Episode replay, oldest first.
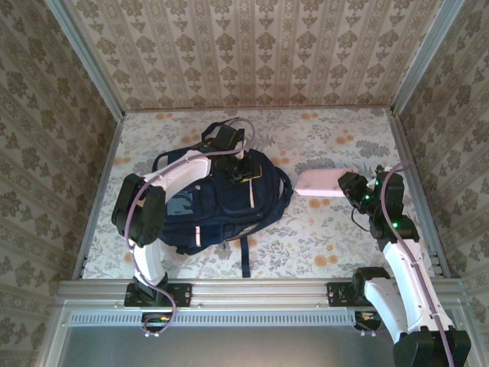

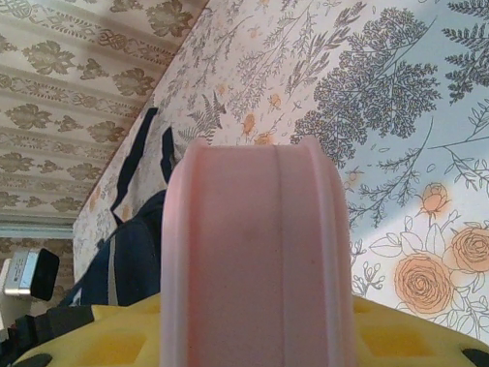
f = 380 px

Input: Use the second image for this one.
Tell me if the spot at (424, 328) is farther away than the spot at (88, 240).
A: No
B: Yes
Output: A: No
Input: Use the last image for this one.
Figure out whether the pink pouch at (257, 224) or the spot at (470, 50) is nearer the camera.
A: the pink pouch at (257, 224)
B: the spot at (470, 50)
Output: A: the pink pouch at (257, 224)
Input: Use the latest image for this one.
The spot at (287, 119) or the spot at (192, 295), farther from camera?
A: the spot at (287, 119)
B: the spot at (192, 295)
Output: A: the spot at (287, 119)
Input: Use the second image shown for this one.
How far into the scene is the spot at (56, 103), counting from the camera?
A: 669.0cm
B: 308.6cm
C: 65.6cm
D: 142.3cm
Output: C: 65.6cm
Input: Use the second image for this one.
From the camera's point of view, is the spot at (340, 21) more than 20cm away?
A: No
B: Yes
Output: B: Yes
